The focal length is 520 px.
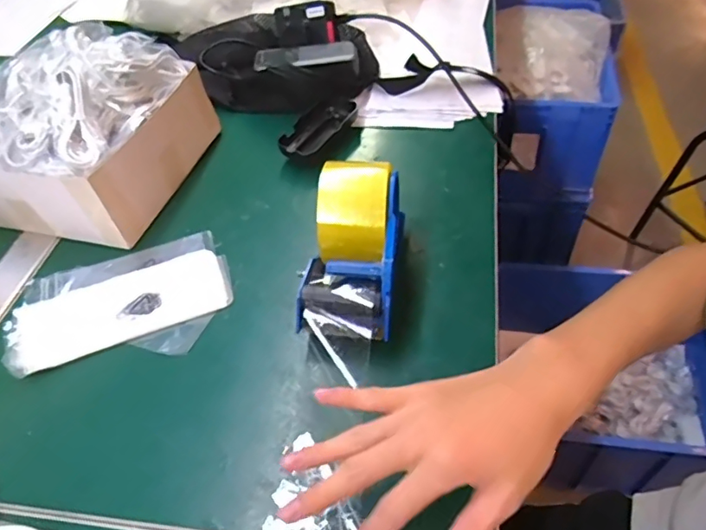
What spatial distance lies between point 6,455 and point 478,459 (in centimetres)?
35.3

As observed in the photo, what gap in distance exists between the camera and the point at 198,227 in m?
0.556

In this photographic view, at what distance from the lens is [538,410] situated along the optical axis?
315 millimetres

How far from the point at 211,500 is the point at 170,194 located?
331 millimetres

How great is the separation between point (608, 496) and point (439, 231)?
0.312m

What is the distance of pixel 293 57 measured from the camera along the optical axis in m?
0.653

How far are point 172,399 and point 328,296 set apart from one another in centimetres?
14.8

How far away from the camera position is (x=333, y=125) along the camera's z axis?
0.629 meters

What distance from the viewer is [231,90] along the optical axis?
0.692 metres

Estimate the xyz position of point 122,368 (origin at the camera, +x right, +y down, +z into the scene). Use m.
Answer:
(-0.191, 0.086, 0.455)

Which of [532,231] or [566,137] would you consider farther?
[532,231]

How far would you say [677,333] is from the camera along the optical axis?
1.274 feet

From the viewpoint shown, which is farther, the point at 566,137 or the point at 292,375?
the point at 566,137

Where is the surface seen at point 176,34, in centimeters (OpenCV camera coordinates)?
(-27.1, -35.7, 82.4)

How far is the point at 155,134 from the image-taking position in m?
0.541

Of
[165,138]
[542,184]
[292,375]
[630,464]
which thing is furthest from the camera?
[542,184]

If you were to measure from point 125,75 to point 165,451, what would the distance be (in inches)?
13.97

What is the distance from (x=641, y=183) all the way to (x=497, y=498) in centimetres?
174.4

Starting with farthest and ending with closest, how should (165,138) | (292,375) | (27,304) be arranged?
(165,138) → (27,304) → (292,375)

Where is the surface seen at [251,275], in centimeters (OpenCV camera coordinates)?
(-9.5, 1.0, 50.5)

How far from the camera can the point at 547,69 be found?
1190 millimetres

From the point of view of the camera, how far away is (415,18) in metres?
0.784

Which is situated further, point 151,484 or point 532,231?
point 532,231
